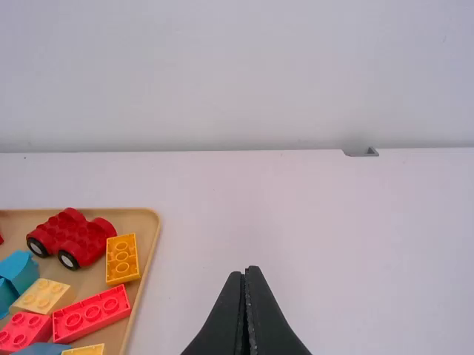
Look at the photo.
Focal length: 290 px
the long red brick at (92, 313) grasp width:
3.3 cm
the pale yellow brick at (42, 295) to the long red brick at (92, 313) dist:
5.4 cm
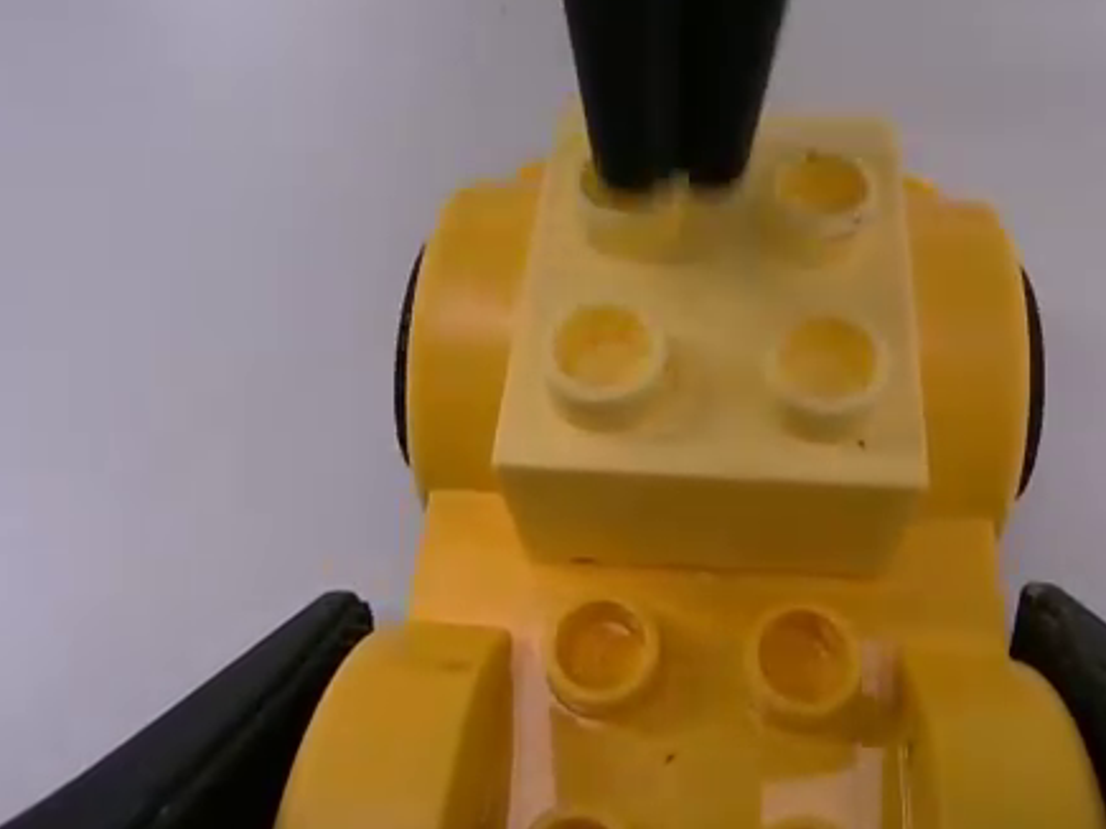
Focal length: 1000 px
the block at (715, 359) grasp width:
3.1 cm
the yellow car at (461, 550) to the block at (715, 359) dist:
3.1 cm
